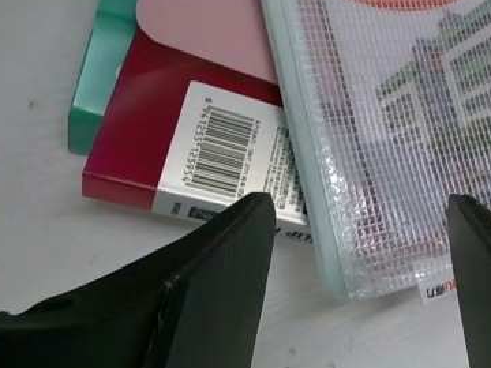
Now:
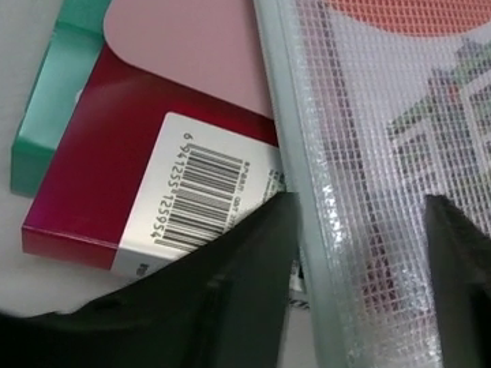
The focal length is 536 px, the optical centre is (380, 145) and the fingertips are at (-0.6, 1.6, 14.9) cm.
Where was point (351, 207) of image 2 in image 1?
[345, 156]
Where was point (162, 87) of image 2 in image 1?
[186, 61]
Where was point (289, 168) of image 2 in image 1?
[293, 124]
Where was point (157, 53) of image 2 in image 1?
[180, 33]
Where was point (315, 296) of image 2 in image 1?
[317, 229]
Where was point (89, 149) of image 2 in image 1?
[129, 113]
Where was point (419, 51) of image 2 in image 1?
[404, 23]
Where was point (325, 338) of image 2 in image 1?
[325, 262]
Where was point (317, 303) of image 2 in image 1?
[318, 234]
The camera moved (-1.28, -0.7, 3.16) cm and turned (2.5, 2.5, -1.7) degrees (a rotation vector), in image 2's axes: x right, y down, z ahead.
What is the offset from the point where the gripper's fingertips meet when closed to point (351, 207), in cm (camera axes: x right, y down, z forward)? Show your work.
In image 1: (345, 156)
Lens distortion: small
Without the rotation = (345, 156) rotated by (-2.5, -2.5, 1.7) degrees = (321, 178)
Shift in x = 321 − 351 = -30 px
Pixels from centre = 321 − 380 = -59 px
Depth = (focal length × move right − pixels from centre × move ahead) ÷ shift = (536 × (-1.28) − (-59) × 3.16) ÷ (-30) = (-686.08 − (-186.44)) ÷ (-30) = -499.64 ÷ (-30) = 16.7 cm
Right of the camera = (x − centre x) × depth ÷ focal length = (351 − 380) × 16.7 ÷ 536 = -0.9 cm
Down from the camera = (y − centre y) × depth ÷ focal length = (207 − 145) × 16.7 ÷ 536 = 1.9 cm
Offset = (right, down, depth) − fingertips = (-0.9, 1.9, 16.7) − (-0.6, 1.6, 14.9) = (-0.3, 0.3, 1.8) cm
Between the fingers? maybe
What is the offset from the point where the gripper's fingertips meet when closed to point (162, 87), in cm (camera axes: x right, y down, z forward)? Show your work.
In image 1: (186, 61)
Lens distortion: small
Without the rotation = (186, 61) rotated by (-2.5, -2.5, 1.7) degrees = (163, 77)
Shift in y = 77 − 87 = -10 px
Pixels from centre = 77 − 145 = -68 px
Depth = (focal length × move down − pixels from centre × move ahead) ÷ shift = (536 × (-0.7) − (-68) × 3.16) ÷ (-10) = (-375.2 − (-214.88)) ÷ (-10) = -160.32 ÷ (-10) = 16.0 cm
Right of the camera = (x − centre x) × depth ÷ focal length = (162 − 380) × 16.0 ÷ 536 = -6.5 cm
Down from the camera = (y − centre y) × depth ÷ focal length = (87 − 145) × 16.0 ÷ 536 = -1.7 cm
Offset = (right, down, depth) − fingertips = (-6.5, -1.7, 16.0) − (-0.6, 1.6, 14.9) = (-5.9, -3.3, 1.1) cm
Between the fingers? no
